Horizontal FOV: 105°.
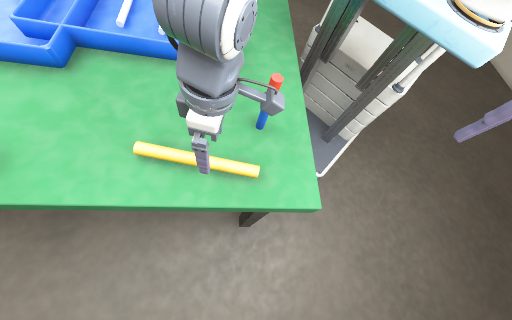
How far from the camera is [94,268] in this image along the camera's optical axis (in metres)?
0.892

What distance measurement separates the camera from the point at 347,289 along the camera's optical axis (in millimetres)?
1058

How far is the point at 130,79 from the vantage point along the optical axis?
1.625 feet

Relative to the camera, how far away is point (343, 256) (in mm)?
1127

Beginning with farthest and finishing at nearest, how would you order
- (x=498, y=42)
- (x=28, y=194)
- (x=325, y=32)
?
(x=325, y=32) > (x=498, y=42) > (x=28, y=194)

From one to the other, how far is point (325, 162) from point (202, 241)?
2.577 feet

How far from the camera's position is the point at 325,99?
3.670ft

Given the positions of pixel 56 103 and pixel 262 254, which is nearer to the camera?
pixel 56 103

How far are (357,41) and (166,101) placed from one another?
95.6 centimetres

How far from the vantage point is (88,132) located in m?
0.419

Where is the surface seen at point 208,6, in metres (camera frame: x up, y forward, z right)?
(0.102, 0.131, -0.032)

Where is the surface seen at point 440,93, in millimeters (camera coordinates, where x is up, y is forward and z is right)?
(671, 1991, 1861)

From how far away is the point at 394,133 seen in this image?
162.4 centimetres

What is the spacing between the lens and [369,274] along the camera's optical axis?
1112mm

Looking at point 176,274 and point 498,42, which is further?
point 176,274

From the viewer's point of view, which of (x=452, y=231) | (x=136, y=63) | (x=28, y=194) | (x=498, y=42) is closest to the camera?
(x=28, y=194)

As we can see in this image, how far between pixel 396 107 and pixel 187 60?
6.865 ft

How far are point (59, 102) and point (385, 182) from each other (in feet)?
5.527

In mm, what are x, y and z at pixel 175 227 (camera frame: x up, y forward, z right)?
(-350, 1024, -418)

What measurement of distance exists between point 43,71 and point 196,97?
1.694 feet

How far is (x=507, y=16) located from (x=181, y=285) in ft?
4.405

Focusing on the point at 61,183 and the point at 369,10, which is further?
the point at 369,10

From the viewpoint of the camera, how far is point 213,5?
13.1cm
